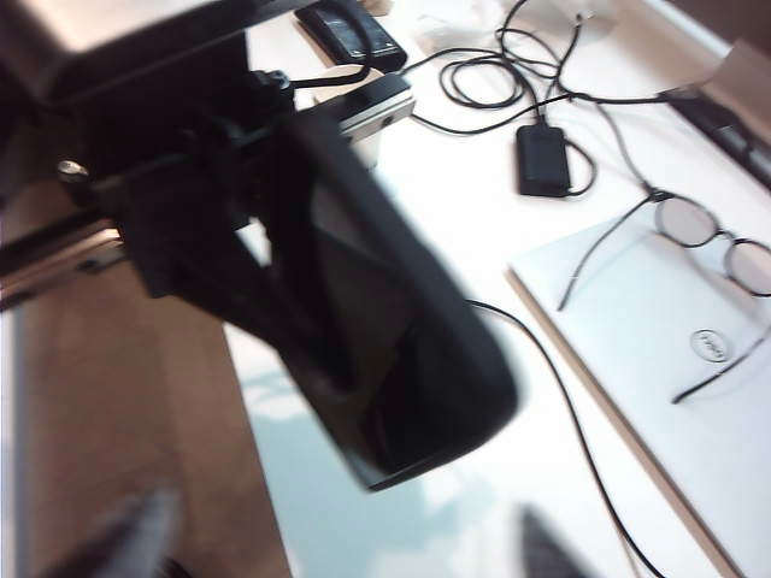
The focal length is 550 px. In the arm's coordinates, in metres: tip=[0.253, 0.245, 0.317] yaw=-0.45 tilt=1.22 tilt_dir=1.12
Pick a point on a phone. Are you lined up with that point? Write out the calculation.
Phone: pixel (399, 361)
Spot straight below the gripper: below the picture
Offset right in the picture ≈ 0.010 m
Offset up in the picture ≈ 0.039 m
Picture right, in the arm's axes = (cos(yaw), sin(yaw)) = (cos(-0.45), sin(-0.45)) = (0.900, -0.435)
Picture up, in the arm's axes = (-sin(yaw), cos(yaw)) = (0.435, 0.900)
Move = offset right × picture right + offset up × picture up = 0.010 × (0.900, -0.435) + 0.039 × (0.435, 0.900) = (0.026, 0.031) m
Goal = tip + move = (0.253, 0.245) + (0.026, 0.031) = (0.279, 0.276) m
Length of the move = √(0.026² + 0.031²) = 0.040 m
Lined up (within 0.02 m)? 0.040 ≥ 0.02, so no
